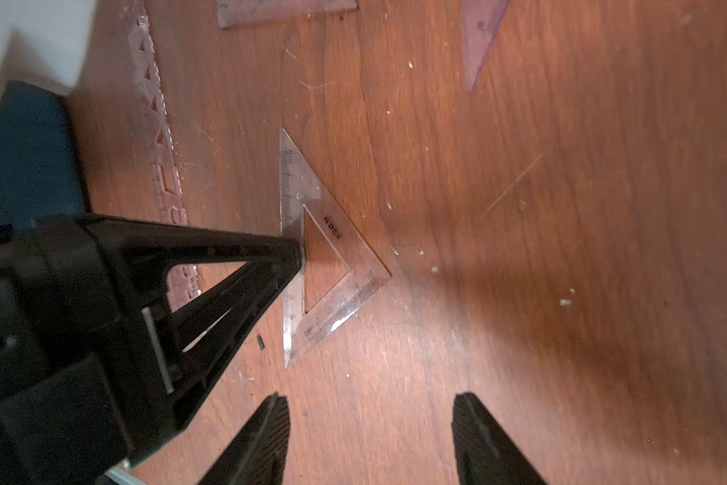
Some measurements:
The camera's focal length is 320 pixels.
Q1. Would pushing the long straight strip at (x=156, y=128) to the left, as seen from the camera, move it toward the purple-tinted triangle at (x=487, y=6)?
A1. no

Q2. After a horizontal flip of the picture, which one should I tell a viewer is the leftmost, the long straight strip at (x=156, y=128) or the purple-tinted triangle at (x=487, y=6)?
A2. the purple-tinted triangle

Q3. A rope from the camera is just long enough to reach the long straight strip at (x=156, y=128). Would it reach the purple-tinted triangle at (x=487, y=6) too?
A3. yes

